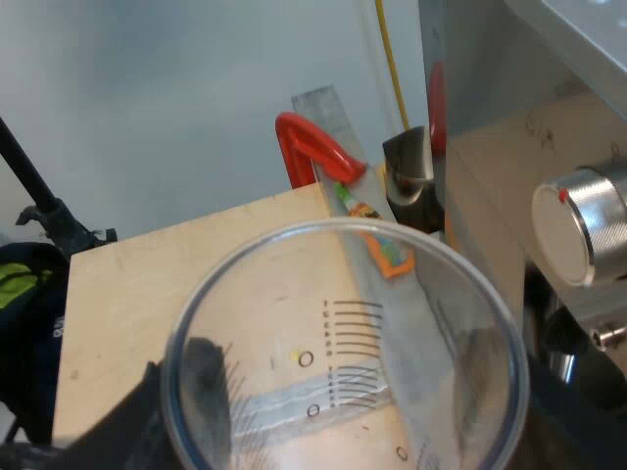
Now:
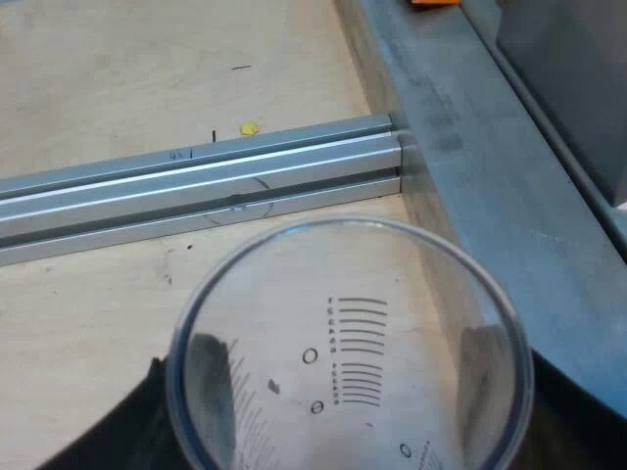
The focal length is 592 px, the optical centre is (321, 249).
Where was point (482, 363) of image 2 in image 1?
on the gripper
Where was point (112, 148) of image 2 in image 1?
hidden
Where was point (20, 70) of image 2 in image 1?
[125, 314]
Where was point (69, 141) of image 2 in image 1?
hidden
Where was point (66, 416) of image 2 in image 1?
out of view
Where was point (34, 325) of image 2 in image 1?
out of view
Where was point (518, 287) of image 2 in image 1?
out of view
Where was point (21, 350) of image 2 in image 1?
out of view
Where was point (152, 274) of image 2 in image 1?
out of view
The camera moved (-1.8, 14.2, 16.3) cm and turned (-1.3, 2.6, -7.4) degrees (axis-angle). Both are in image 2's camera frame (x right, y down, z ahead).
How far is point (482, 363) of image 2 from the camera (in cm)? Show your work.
Match in image 1: it moves with the camera, so can't triangulate
Estimated depth: about 10.2 cm
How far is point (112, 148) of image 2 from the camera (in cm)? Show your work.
Match in image 1: hidden, so can't triangulate
Estimated depth: about 33.8 cm
